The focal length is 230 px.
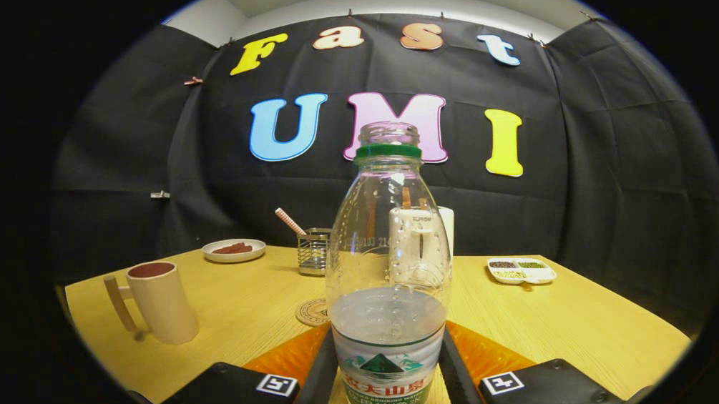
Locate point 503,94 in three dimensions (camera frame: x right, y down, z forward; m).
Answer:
(0.523, -0.504, 0.689)

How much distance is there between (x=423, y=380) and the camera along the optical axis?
8.6cm

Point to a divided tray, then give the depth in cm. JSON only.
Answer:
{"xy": [521, 269], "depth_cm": 40.9}

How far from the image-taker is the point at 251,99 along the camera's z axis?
33.62 inches

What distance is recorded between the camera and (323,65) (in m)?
0.804

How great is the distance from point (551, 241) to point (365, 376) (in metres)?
0.917

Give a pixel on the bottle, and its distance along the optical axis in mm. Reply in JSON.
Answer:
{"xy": [388, 284], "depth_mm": 92}

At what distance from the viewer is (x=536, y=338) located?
0.180m

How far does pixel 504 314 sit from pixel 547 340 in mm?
94

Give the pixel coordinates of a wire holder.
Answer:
[314, 250]

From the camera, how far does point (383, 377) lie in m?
0.083

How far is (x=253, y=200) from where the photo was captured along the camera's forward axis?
33.08 inches

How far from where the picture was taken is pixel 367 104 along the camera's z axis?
75.8cm

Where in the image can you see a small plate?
[234, 249]

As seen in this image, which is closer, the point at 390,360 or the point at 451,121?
the point at 390,360

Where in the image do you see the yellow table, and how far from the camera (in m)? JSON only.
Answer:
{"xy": [569, 327], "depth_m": 0.178}

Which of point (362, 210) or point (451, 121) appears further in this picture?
point (451, 121)

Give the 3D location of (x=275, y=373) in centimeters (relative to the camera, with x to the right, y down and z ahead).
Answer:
(-4.3, 8.7, 7.4)

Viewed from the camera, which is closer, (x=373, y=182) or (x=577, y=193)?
(x=373, y=182)

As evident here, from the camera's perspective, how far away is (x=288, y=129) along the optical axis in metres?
0.811

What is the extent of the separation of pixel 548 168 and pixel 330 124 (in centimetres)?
81.6

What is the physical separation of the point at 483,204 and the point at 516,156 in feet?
0.813
